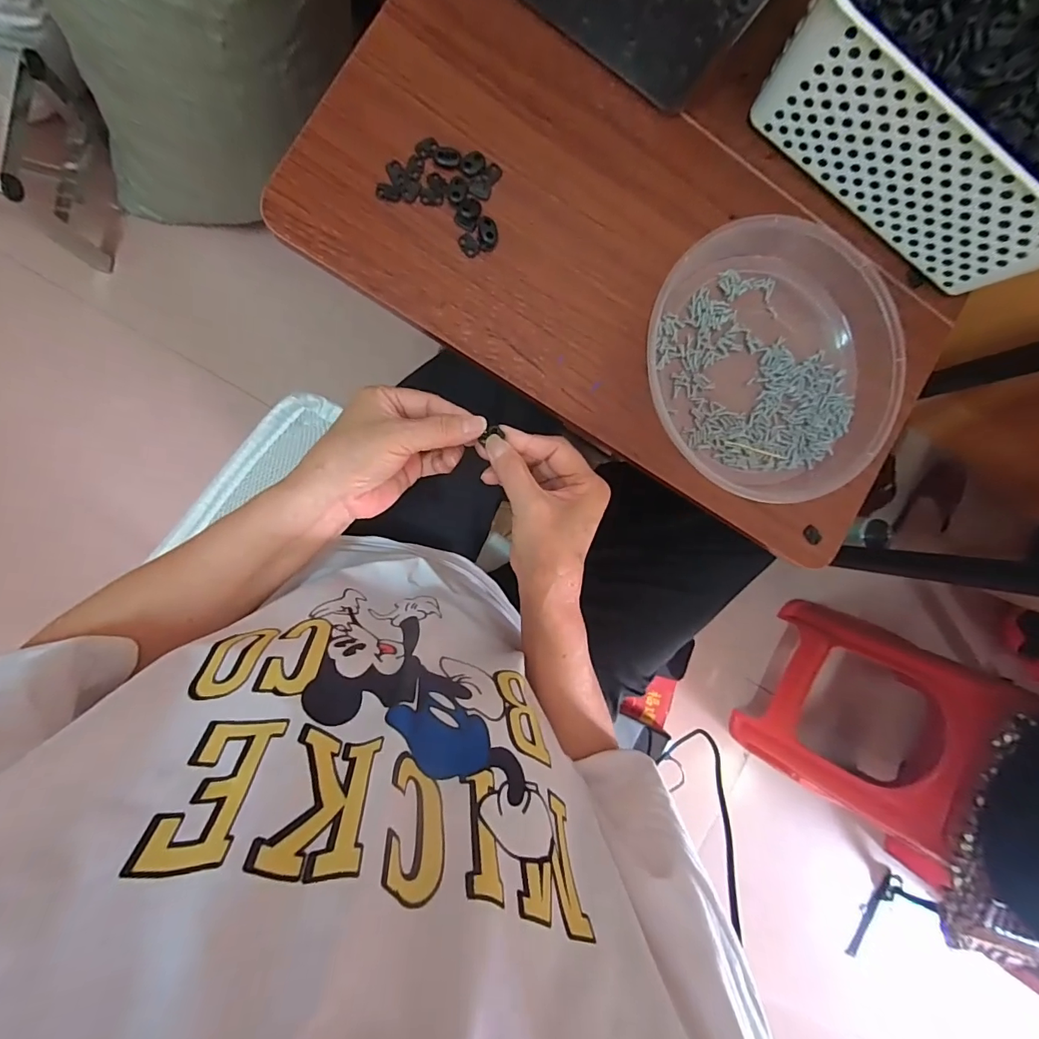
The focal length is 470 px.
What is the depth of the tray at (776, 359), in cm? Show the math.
Endpoints: (776, 214), (776, 504)
Real size ~ 25.2 cm
Size in the image = 504 - 214 = 290 px
Depth = focal length * real size / size in the image = 470 * 25.2 / 290 = 40.8 cm
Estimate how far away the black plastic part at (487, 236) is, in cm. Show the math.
Endpoints: (484, 215), (490, 252)
Real size ~ 3.0 cm
Size in the image = sqrt((490 - 484)**2 + (252 - 215)**2) = 37 px
Depth = focal length * real size / size in the image = 470 * 3.0 / 37 = 38.1 cm
